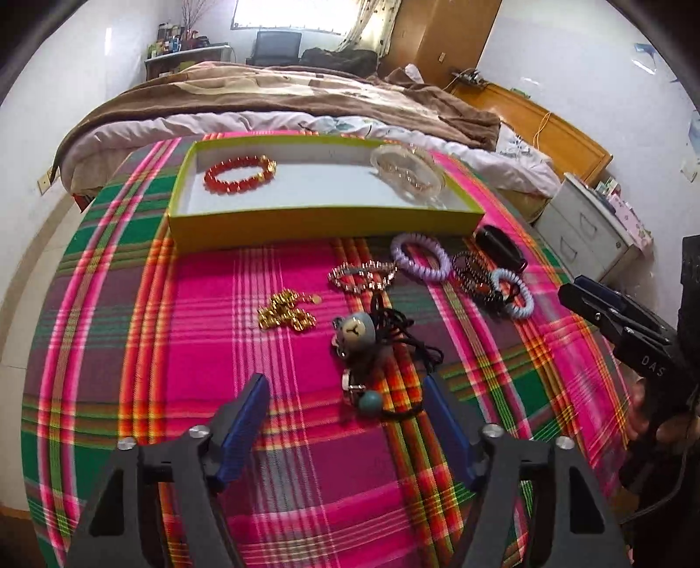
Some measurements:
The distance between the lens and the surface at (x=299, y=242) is twenty centimetres.
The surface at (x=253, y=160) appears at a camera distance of twenty-five centimetres.
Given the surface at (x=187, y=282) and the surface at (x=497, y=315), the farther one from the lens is the surface at (x=497, y=315).
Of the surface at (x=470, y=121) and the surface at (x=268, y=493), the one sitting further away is the surface at (x=470, y=121).
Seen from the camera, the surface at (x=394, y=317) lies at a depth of fifteen centimetres.
